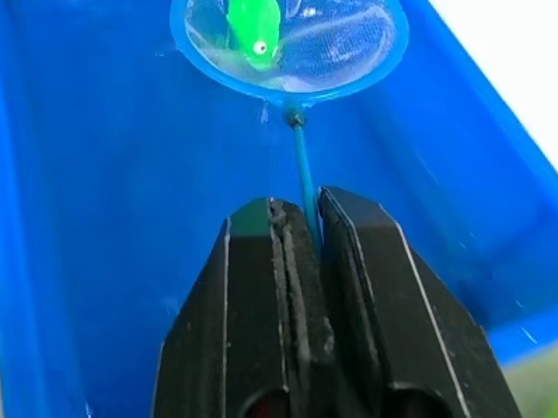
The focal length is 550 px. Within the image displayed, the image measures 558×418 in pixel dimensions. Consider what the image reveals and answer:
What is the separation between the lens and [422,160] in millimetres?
249

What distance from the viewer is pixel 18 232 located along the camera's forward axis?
148mm

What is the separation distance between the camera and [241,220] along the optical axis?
3.11 inches

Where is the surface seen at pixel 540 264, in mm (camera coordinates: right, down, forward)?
(95, 20, 203)

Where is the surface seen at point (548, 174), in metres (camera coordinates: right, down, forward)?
(0.097, -0.012, 0.197)

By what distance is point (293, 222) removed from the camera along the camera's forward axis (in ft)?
0.255

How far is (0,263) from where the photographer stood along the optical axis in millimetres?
143

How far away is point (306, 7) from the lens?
0.183 meters

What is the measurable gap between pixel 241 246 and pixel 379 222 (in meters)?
0.019

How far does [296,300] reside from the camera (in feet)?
0.215

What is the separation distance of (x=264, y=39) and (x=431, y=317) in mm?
127

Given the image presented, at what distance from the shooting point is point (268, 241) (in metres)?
0.073

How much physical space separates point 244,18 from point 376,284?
12.8 centimetres

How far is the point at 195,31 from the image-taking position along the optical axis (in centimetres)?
16.8

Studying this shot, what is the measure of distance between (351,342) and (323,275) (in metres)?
0.014

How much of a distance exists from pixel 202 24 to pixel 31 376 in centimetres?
11.1

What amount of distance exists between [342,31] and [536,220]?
0.322 feet

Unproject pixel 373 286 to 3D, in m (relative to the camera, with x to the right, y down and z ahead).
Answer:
(0.011, 0.009, 0.065)
